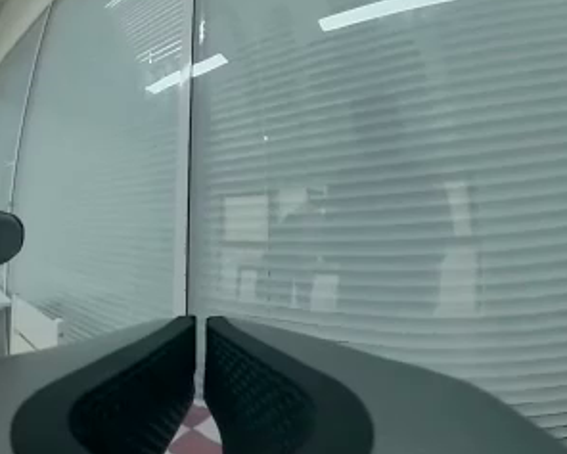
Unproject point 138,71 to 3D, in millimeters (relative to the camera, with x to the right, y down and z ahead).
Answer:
(-367, -405, 622)

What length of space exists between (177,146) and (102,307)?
460 mm

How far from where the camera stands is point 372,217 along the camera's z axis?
0.430 m

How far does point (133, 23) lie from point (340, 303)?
900 millimetres

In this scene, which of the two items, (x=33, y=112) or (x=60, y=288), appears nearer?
(x=60, y=288)

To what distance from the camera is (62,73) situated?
79.9cm

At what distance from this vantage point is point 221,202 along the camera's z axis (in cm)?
52.5

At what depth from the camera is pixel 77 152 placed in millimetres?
717

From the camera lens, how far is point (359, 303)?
436mm

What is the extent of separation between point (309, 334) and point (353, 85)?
0.397m

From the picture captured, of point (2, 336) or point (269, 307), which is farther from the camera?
point (2, 336)

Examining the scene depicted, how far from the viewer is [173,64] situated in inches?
22.73

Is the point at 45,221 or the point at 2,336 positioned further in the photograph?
the point at 2,336

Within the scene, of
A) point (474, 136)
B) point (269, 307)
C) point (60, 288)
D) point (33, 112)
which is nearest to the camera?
point (474, 136)

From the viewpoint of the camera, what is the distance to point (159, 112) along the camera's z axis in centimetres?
58.7

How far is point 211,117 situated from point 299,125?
189 mm

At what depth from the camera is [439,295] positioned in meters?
0.395

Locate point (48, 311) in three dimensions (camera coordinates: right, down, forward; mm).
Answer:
(-746, 312, 753)

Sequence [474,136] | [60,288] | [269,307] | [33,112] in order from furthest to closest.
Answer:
[33,112]
[60,288]
[269,307]
[474,136]

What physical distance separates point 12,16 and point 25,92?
1357 mm

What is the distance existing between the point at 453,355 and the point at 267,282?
296 mm

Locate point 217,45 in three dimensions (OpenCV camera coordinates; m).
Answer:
(-0.128, -0.389, 0.534)

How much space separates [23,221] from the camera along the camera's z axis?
856 millimetres
